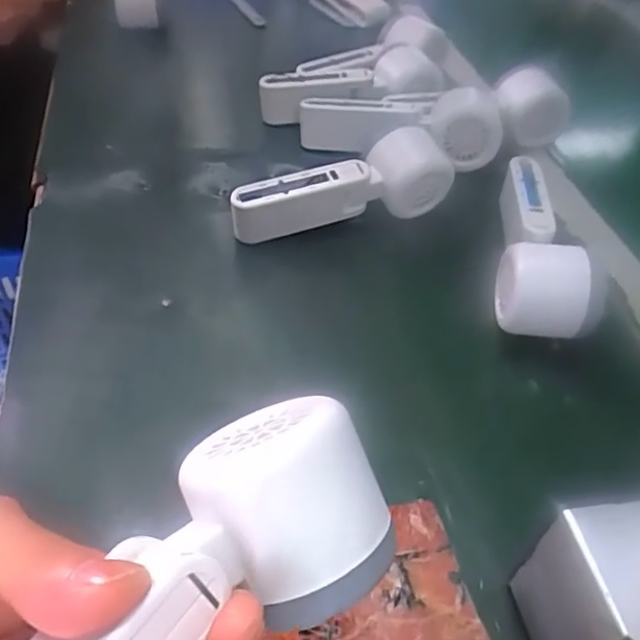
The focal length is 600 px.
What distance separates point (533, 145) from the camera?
1.711ft

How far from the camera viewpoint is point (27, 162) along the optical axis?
0.643 meters

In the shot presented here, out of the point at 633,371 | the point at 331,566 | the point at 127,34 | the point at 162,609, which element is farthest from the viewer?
the point at 127,34

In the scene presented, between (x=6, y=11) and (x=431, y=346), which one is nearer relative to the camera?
(x=431, y=346)

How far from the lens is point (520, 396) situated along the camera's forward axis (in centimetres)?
36.5

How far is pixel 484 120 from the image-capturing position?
18.44 inches

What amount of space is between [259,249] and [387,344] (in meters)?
0.119

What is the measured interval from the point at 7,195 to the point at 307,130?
1.342 feet

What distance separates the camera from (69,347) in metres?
0.360

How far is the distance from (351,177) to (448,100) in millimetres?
123

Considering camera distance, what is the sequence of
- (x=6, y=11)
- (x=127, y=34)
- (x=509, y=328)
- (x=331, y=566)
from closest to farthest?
1. (x=331, y=566)
2. (x=509, y=328)
3. (x=6, y=11)
4. (x=127, y=34)

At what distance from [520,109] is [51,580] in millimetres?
492

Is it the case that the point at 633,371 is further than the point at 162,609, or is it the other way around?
the point at 633,371

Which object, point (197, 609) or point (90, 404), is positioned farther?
point (90, 404)

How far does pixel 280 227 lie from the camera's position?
428 millimetres

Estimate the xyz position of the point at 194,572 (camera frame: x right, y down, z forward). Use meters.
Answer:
(-0.032, 0.065, 0.156)

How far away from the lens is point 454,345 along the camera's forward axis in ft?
1.263

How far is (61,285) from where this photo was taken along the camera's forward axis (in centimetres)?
39.0

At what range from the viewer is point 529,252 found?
0.374 m

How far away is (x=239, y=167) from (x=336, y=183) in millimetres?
105

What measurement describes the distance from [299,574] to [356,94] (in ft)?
1.349

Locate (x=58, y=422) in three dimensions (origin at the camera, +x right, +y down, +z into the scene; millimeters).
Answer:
(-146, 57, 336)

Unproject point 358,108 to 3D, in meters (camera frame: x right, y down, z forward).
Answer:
(0.032, -0.171, 0.489)
